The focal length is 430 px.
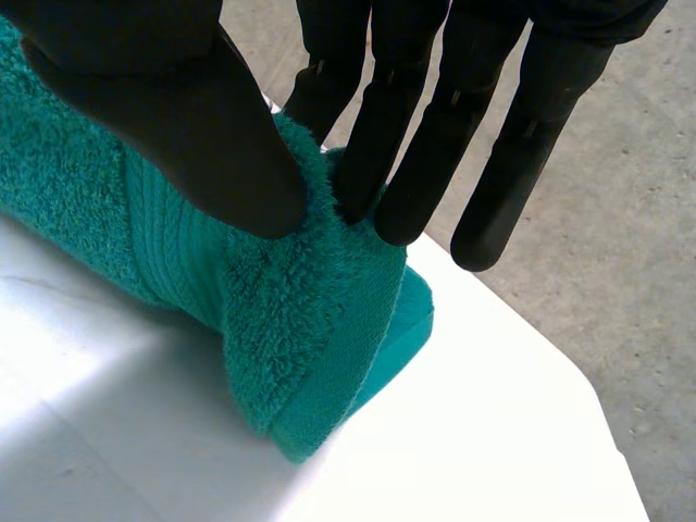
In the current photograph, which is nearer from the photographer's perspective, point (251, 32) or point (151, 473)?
point (151, 473)

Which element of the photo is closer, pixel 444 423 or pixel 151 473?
pixel 151 473

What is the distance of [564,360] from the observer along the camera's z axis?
0.60 m

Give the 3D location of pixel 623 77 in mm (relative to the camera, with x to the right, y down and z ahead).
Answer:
(338, -218, 514)

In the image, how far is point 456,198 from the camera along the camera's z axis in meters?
0.62

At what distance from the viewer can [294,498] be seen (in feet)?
0.59

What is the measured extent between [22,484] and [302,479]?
0.10 meters

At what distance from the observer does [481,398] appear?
348mm

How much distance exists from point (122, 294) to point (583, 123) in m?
0.56

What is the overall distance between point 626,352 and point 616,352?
13 mm

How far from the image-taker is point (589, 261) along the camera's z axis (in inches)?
22.72

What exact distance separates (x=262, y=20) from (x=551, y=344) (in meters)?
0.65

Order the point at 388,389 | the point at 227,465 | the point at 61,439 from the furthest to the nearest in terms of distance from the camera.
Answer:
the point at 388,389, the point at 227,465, the point at 61,439

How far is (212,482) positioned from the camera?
166 mm

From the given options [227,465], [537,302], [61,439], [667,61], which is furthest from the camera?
[537,302]

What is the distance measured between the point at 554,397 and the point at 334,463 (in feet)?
1.12

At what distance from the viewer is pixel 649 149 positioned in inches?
20.58

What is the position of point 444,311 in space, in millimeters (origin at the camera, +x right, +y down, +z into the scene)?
(103, 55, 441)

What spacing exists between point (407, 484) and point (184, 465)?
0.12m

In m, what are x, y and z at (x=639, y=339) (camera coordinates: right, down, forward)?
(0.404, 0.113, 0.580)

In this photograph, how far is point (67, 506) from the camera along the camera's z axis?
0.13 meters

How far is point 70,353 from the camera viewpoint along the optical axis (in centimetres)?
16.9

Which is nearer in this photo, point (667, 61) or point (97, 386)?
point (97, 386)
